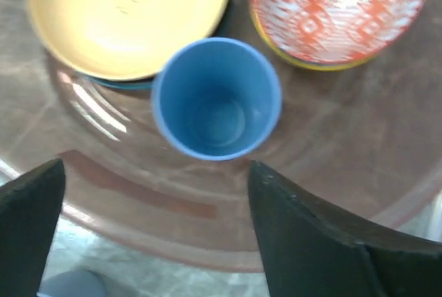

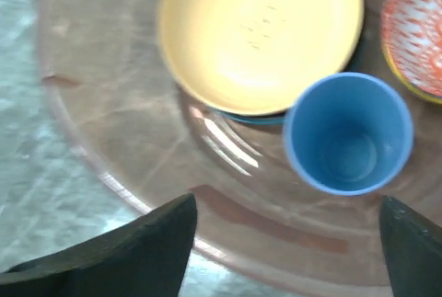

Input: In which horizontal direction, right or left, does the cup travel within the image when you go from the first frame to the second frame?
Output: right
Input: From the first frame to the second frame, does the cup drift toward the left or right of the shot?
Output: right
